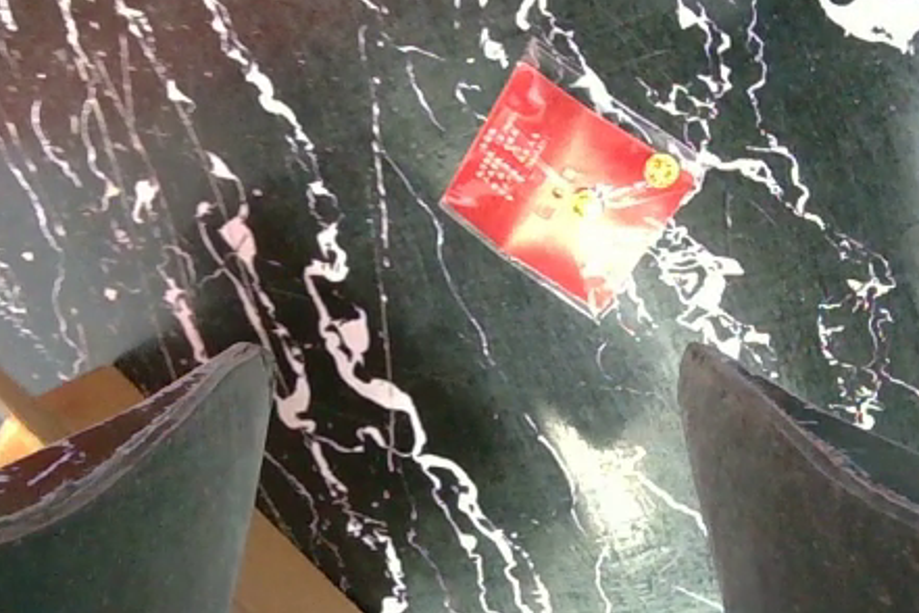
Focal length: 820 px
Edge to edge, how wide is the red packet at (x=574, y=197)? (in inches) Return JSON.
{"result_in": 2.7}
Quick one: depth of the red packet at (x=574, y=197)? (in inches) Return JSON.
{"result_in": 10.8}
